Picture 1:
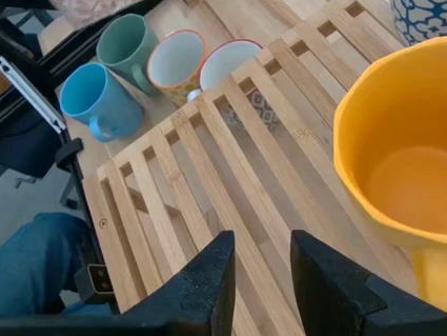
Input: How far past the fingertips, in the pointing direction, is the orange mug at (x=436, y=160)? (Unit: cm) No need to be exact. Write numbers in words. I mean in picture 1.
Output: Eleven centimetres.
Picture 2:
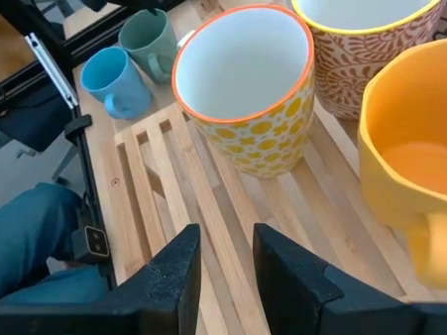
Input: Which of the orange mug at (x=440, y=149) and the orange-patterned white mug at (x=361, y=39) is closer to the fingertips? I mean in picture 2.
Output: The orange-patterned white mug.
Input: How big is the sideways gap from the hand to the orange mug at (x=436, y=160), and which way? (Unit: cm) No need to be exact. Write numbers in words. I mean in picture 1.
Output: Twelve centimetres to the right.
